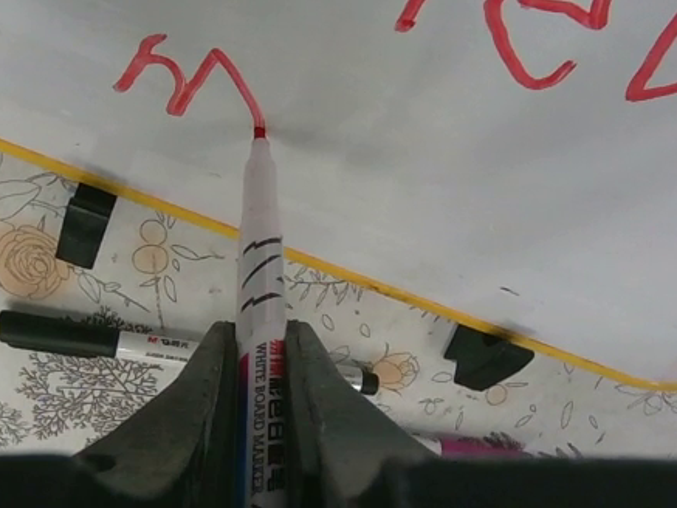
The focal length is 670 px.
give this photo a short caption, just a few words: gripper writing in red on a whiteboard
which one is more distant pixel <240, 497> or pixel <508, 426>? Pixel <508, 426>.
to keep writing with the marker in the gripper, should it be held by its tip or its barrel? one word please barrel
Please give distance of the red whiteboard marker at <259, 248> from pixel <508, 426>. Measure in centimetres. Roughly 18.8 cm.
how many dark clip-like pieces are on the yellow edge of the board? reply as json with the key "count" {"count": 2}
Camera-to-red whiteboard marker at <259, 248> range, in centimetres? Roughly 14.1 cm.
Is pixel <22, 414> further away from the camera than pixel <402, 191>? Yes.
